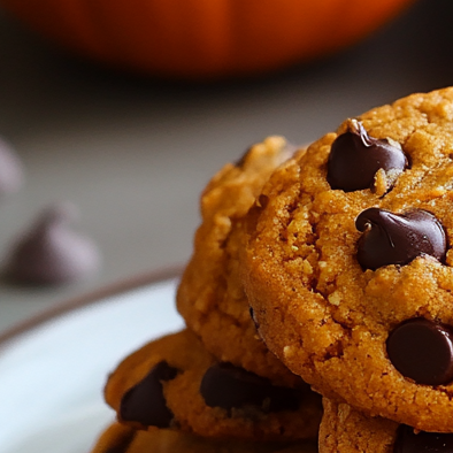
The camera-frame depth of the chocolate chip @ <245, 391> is 29.4 centimetres.
